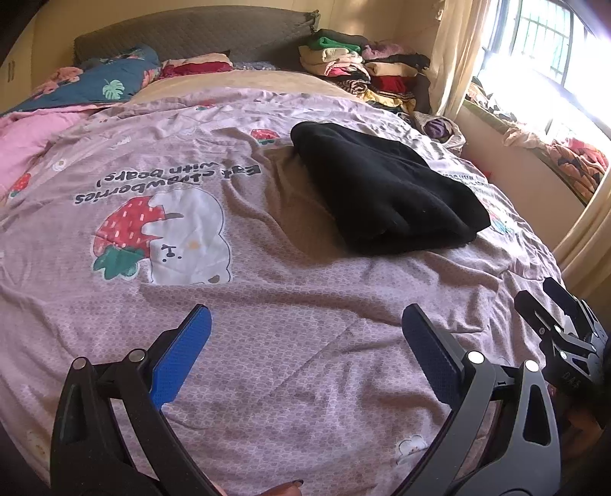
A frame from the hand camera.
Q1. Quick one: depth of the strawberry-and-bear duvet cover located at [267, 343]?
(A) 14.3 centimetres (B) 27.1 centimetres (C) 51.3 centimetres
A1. A

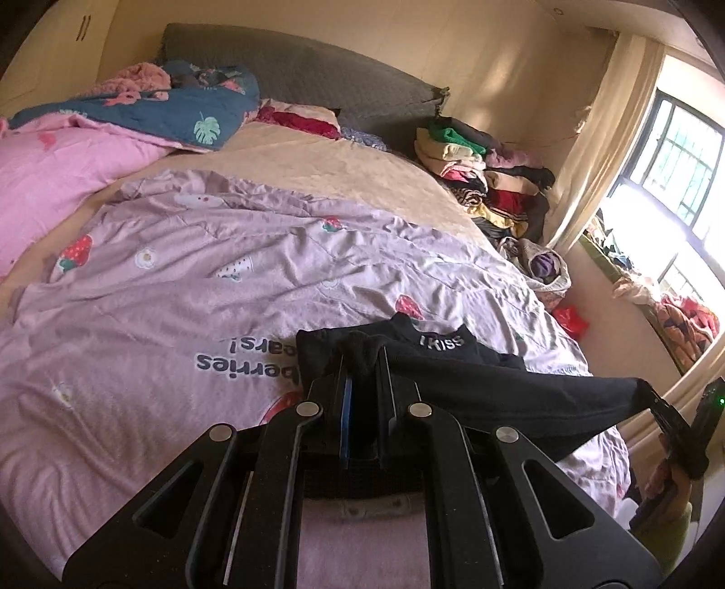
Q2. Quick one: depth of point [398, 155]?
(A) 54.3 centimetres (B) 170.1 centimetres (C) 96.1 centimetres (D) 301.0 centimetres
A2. B

